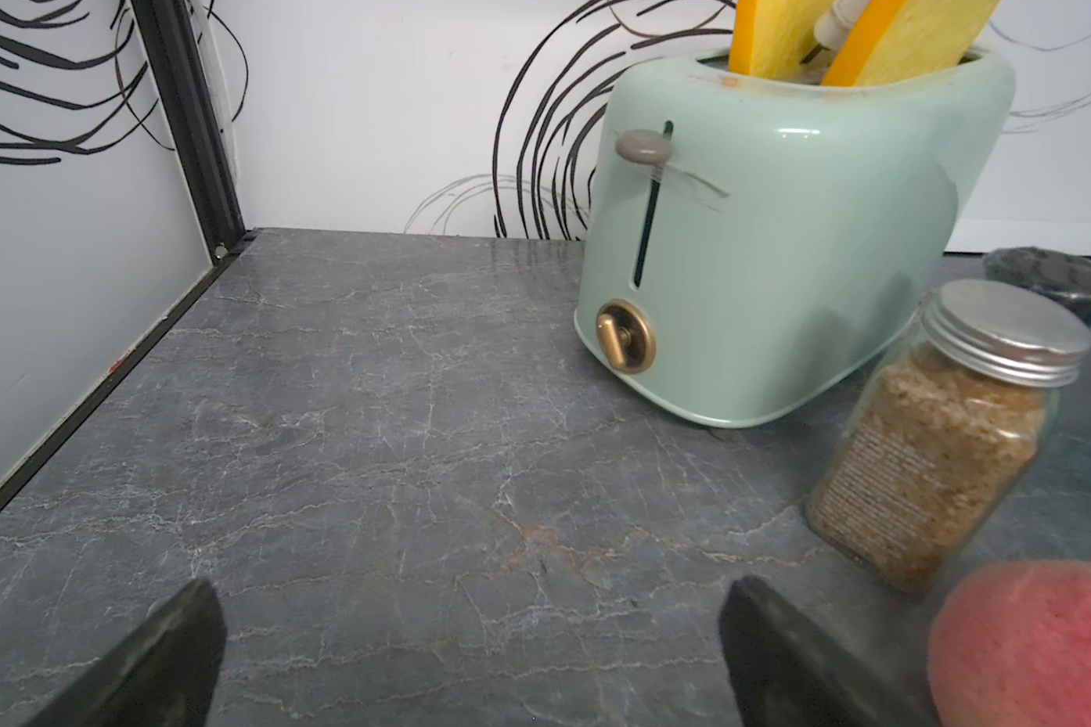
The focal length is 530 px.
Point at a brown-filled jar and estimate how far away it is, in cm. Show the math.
Position in the image: (957, 407)
Edges: (858, 557), (1035, 294)
Size in the image = √((1035 − 858)² + (557 − 294)²) = 317 px
Actual size ≈ 11.7 cm
Depth = focal length × actual size / size in the image = 530 × 11.7 / 317 = 19.6 cm
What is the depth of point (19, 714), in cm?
19.2
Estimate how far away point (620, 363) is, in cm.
28.3
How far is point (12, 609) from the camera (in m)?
0.222
